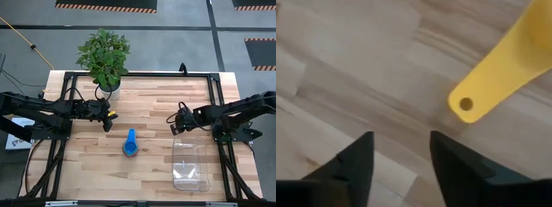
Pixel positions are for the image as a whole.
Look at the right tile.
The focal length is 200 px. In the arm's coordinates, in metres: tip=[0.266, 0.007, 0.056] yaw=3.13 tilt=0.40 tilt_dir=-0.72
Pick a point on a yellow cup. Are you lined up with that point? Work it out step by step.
Yellow cup: at (528, 50)
Going straight down, the gripper lands at: (421, 119)
Gap right in the picture ≈ 0.078 m
Gap up in the picture ≈ 0.057 m
Picture right, in the arm's axes = (cos(yaw), sin(yaw)) = (cos(3.13), sin(3.13)) = (-1.000, 0.012)
Picture up, in the arm's axes = (-sin(yaw), cos(yaw)) = (-0.012, -1.000)
Move = gap right * picture right + gap up * picture up = 0.078 * (-1.000, 0.012) + 0.057 * (-0.012, -1.000) = (-0.079, -0.056) m
Target = tip + move = (0.266, 0.007) + (-0.079, -0.056) = (0.187, -0.049) m
Distance to move = sqrt((-0.079)^2 + (-0.056)^2) = 0.097 m
Lined up (within 0.02 m)? 0.097 >= 0.02, so no
